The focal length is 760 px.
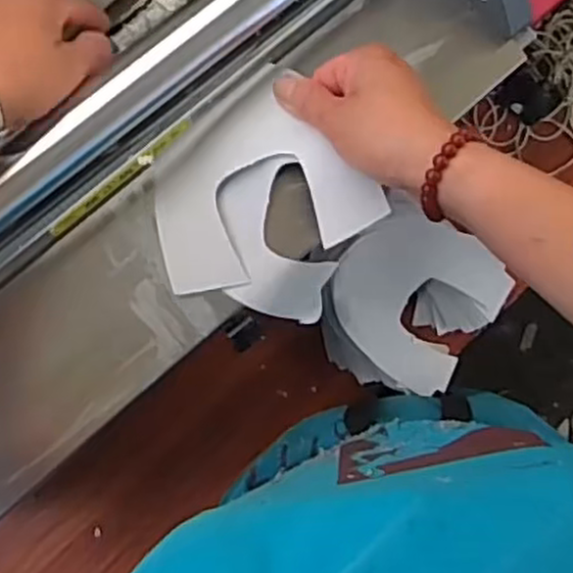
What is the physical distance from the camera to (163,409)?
660 millimetres

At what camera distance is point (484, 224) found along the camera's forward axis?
1.250 ft

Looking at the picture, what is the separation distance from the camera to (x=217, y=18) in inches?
17.30

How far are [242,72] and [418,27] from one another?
13.3 cm

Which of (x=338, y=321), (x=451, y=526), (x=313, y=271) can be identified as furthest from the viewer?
(x=338, y=321)

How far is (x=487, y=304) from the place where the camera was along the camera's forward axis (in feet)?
2.075

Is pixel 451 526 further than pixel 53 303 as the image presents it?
No

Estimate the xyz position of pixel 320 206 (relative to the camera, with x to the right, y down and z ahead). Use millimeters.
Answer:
(20, -46, 435)

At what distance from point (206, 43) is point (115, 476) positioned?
0.377 metres

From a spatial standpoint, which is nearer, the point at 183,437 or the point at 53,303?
the point at 53,303

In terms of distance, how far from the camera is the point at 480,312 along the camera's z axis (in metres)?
0.635

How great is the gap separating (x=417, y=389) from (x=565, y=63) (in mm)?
326

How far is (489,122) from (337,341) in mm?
241

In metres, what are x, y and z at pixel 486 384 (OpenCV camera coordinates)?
(0.366, 0.178, 1.362)

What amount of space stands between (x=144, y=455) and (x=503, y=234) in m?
0.400

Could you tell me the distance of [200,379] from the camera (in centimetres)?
66.3

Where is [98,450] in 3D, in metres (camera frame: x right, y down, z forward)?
(-0.153, 0.134, 0.649)

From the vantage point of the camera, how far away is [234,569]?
0.295 metres

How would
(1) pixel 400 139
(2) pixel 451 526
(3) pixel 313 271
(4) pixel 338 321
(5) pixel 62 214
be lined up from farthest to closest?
(4) pixel 338 321 > (3) pixel 313 271 > (5) pixel 62 214 > (1) pixel 400 139 > (2) pixel 451 526

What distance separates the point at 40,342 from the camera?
0.517 m

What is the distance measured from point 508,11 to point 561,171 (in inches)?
9.90

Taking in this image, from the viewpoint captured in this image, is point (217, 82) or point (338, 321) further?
point (338, 321)

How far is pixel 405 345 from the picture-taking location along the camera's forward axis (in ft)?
2.101
